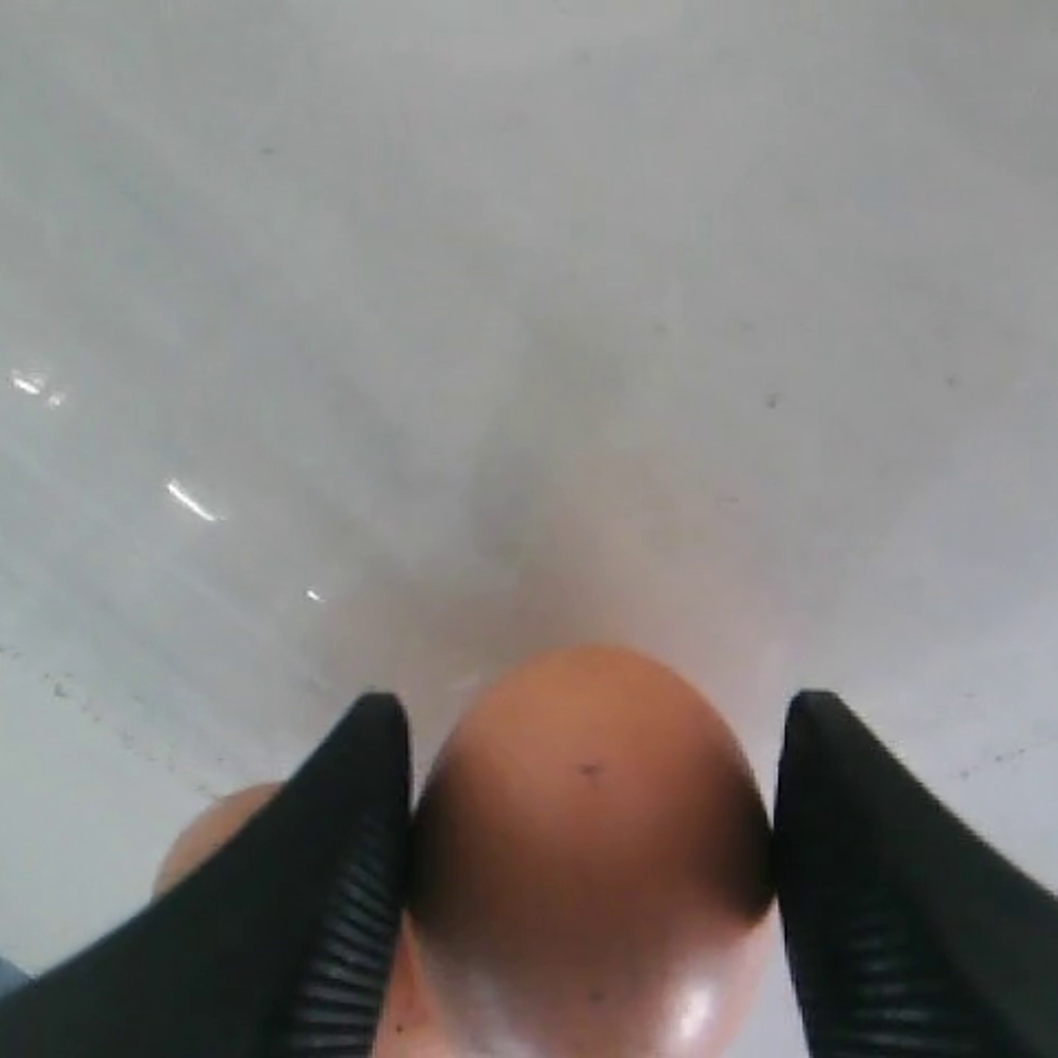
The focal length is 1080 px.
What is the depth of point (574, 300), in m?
0.11
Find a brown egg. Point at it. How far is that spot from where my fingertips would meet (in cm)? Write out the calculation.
Where the fingertips would meet: pixel (597, 772), depth ≈ 12.0 cm
Brown egg: pixel (594, 880), depth ≈ 9.9 cm
Ahead = object depth - fingertip depth = 9.9 - 12.0 = -2.1 cm
Right of the fingertips ≈ 0.0 cm
Down from the fingertips ≈ 0.4 cm
Distance = sqrt(ahead^2 + right^2 + down^2) = sqrt((-2.1)^2 + 0.0^2 + 0.4^2) = 2.1 cm
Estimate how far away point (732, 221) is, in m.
0.10
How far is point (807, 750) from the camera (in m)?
0.11
